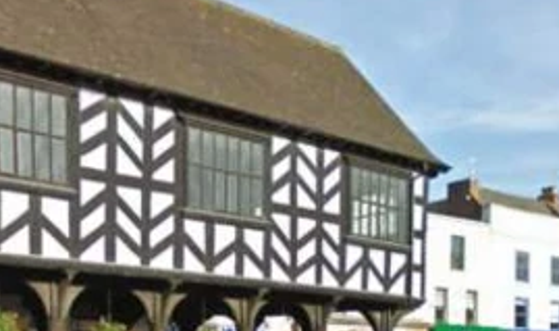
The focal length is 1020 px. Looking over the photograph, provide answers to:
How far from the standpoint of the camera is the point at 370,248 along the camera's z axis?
27.9 metres

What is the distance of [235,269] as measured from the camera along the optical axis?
24127 mm

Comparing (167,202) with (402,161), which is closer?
(167,202)

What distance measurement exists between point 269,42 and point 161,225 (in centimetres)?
848

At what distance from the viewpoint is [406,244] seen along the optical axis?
29208 mm

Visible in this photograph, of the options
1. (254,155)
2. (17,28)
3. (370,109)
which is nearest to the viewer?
(17,28)

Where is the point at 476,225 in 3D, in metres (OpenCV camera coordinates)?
(9.94, 3.04, 50.87)

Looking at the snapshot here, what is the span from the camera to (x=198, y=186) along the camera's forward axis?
23.4m

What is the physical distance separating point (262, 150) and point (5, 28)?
7292 millimetres

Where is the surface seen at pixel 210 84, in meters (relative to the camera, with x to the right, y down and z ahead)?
(-1.61, -1.90, 24.04)

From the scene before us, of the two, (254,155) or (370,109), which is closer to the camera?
(254,155)

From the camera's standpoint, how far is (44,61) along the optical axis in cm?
2006

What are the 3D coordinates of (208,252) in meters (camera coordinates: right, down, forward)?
(-1.63, 2.02, 23.53)

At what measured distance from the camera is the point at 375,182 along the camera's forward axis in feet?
92.2

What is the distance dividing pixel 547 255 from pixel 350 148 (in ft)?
104

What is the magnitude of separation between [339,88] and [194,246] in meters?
8.69

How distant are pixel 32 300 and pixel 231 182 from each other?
5286 millimetres

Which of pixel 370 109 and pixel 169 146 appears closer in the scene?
pixel 169 146

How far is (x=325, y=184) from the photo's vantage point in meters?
26.5

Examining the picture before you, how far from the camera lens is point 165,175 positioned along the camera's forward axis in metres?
22.8

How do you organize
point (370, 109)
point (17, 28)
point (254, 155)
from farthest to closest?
point (370, 109) → point (254, 155) → point (17, 28)

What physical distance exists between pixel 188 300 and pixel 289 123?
644 cm

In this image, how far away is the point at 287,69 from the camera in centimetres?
2839
